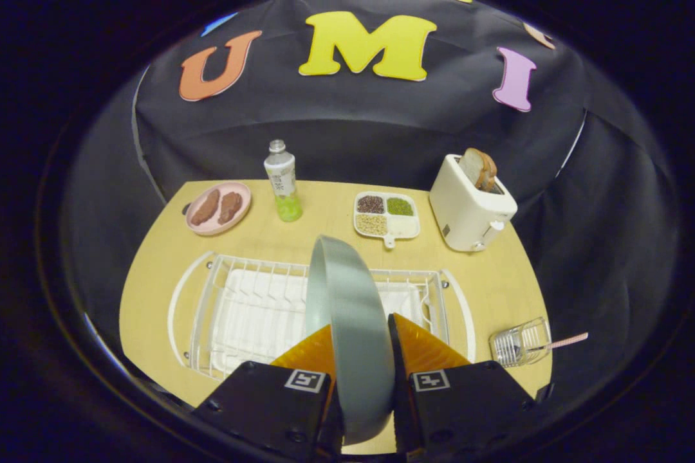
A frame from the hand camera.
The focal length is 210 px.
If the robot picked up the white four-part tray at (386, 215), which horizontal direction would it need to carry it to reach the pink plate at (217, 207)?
left
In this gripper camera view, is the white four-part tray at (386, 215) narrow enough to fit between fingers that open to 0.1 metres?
no
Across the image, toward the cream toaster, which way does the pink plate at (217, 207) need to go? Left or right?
right
